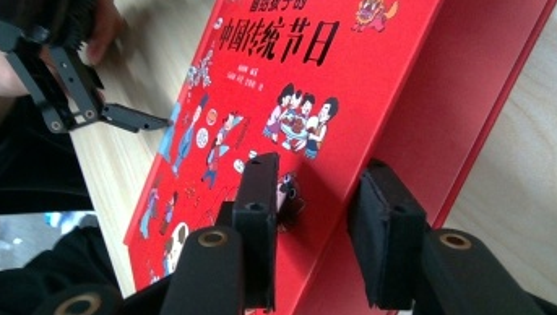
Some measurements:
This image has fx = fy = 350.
What's the camera's distance to the spot at pixel (x=336, y=33) (inches)?
Answer:
3.9
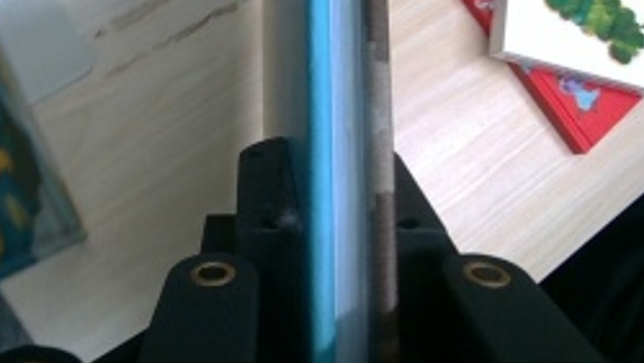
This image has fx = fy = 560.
What's the camera's distance to the spot at pixel (x=477, y=178) (inches)?
Answer:
15.3
